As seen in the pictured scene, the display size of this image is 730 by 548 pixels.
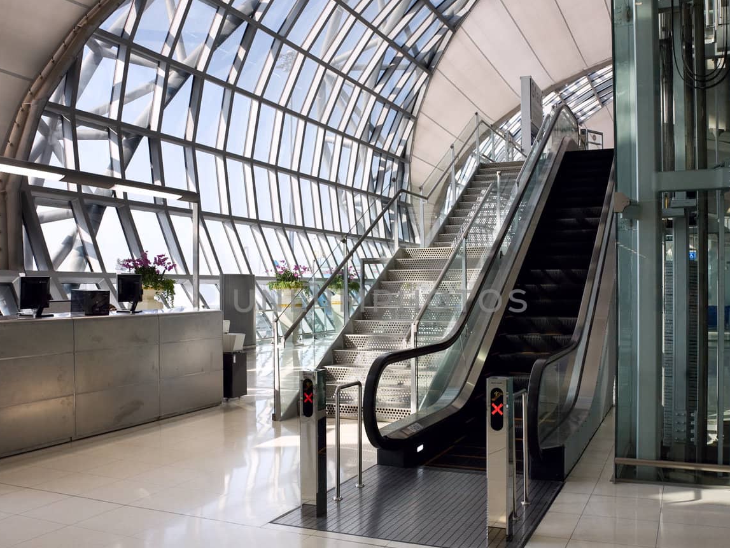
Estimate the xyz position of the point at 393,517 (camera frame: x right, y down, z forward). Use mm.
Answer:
(202, 1753, 4959)

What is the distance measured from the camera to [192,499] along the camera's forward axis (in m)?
5.43

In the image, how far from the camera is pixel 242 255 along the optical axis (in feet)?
57.1

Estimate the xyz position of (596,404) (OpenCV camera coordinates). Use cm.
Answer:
(249, 141, 742)

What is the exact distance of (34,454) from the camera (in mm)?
7092

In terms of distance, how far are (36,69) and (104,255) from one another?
359 cm

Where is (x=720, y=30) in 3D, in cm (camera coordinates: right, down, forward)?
(297, -203, 585)

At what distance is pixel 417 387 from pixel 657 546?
3620mm

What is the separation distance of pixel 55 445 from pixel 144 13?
10.6 metres

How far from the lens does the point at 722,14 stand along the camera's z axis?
586cm

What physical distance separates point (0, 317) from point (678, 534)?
21.4ft

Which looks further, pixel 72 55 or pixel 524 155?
pixel 524 155

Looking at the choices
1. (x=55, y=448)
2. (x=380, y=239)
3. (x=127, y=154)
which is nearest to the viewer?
(x=55, y=448)

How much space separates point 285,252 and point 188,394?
10303mm

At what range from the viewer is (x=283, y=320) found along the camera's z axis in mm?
9217

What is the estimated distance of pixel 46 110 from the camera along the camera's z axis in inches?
518

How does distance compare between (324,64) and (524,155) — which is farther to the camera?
(324,64)

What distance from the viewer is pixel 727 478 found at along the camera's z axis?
223 inches

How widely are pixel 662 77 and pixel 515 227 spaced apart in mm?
4791

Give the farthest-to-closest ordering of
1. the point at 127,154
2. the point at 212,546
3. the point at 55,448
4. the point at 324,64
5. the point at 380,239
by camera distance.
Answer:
the point at 324,64 > the point at 127,154 > the point at 380,239 > the point at 55,448 > the point at 212,546

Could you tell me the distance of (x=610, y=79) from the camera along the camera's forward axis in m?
38.7

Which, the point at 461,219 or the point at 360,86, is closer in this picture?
the point at 461,219

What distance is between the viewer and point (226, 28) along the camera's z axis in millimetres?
16838
